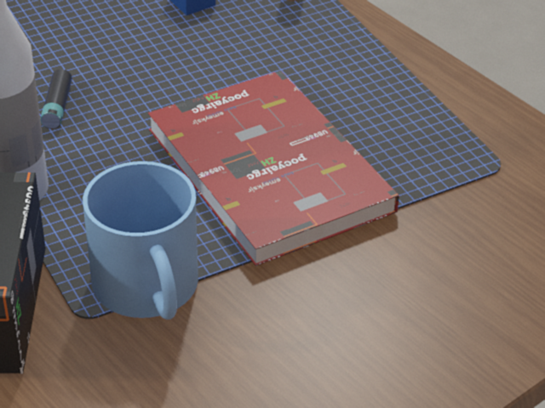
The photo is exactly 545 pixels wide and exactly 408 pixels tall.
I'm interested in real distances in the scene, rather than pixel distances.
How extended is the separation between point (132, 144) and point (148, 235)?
0.225 m

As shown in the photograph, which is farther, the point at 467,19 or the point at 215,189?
the point at 467,19

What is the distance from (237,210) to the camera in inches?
42.89

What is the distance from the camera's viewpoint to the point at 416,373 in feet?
3.254

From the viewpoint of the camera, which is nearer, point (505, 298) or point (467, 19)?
point (505, 298)

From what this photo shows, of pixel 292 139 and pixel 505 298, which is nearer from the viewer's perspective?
pixel 505 298

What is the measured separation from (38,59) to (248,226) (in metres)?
0.318

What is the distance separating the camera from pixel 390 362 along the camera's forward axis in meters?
0.999

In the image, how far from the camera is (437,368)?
39.21 inches

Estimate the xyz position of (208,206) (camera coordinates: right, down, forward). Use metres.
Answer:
(-0.053, 0.002, 1.121)

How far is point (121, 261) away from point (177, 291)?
0.056 meters

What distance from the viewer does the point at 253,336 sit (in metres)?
1.017

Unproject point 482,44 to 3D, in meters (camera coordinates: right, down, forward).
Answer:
(0.439, -0.334, 2.841)

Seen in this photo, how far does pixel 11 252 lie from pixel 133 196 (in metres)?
0.123

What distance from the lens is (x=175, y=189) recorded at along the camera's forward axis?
1.034m

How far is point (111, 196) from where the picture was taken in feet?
3.406

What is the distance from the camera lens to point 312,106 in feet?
3.910
